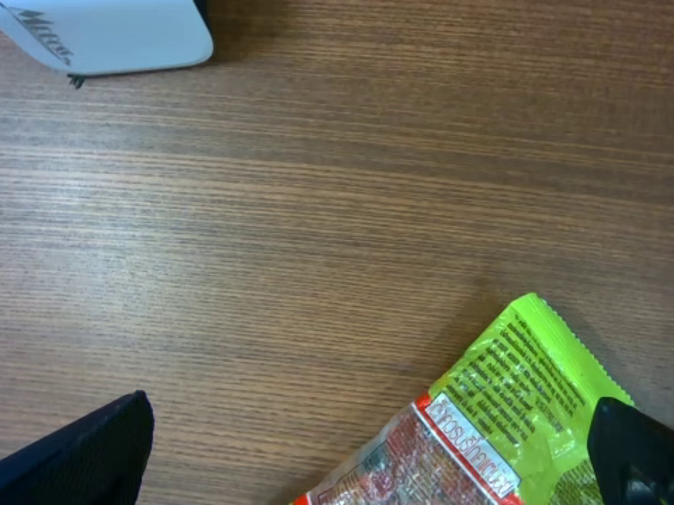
Is the target, the white barcode scanner, left or right of where the fingers are? Answer in a sentence.
In the photo, the white barcode scanner is found to the left of the gripper.
Please report the up or down distance, in the wrist camera image, between the gripper's pointing line and the white barcode scanner. Roughly is fine. Answer in a sentence.
In the wrist camera image, the vertical offset of the white barcode scanner from the gripper's pointing line is 7cm up.
Along the tool's pointing axis, how far past the tip is the white barcode scanner? Roughly is fine. Answer in a sentence.
Projected onto the approach axis, the distance from the fingertips to the white barcode scanner comes to 16cm.
